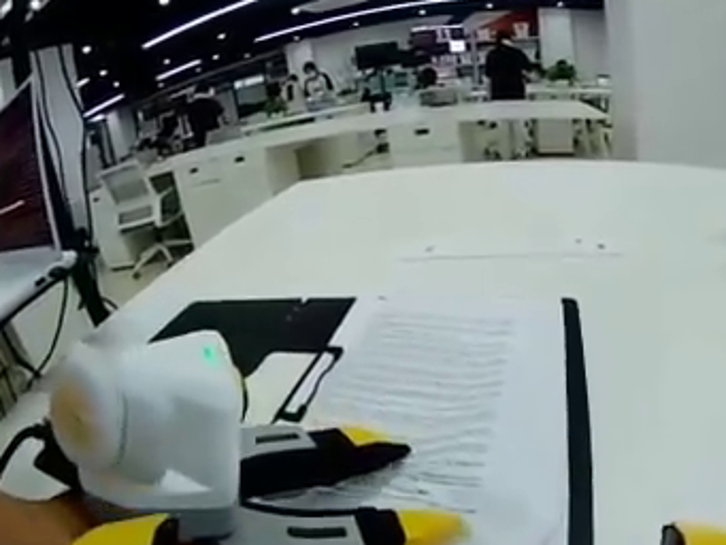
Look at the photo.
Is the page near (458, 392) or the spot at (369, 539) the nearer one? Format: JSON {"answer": "spot at (369, 539)"}
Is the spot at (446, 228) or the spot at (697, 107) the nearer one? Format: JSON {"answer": "spot at (446, 228)"}
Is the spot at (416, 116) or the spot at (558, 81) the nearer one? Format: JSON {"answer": "spot at (416, 116)"}
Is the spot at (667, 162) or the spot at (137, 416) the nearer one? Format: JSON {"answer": "spot at (137, 416)"}
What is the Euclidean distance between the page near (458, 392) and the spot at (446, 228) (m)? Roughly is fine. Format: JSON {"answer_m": 0.4}
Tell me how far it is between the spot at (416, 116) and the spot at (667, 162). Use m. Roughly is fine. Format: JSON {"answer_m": 1.6}
